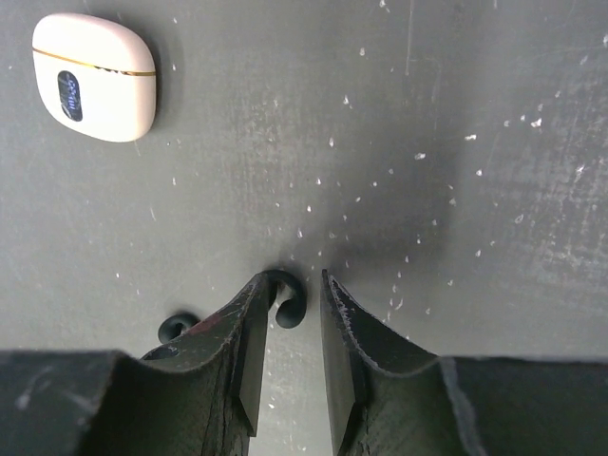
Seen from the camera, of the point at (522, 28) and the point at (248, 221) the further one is the point at (248, 221).
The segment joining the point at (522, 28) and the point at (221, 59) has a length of 9.8 centimeters.
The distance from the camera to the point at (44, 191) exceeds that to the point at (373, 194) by 7.7 centimeters.
